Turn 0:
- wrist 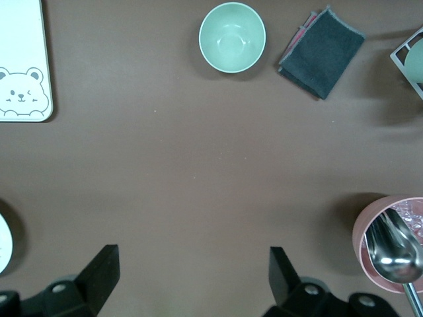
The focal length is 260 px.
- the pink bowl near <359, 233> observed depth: 48.8cm
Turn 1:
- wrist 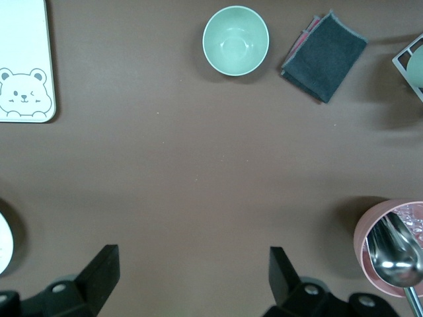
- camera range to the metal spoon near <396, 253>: 50.5cm
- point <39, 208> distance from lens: 58.3cm
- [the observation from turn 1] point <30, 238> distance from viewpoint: 59.7cm
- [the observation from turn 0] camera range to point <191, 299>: 60.9cm
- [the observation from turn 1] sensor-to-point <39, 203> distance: 58.1cm
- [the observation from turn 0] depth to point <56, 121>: 54.6cm
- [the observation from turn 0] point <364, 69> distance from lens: 50.3cm
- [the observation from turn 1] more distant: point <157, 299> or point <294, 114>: point <157, 299>
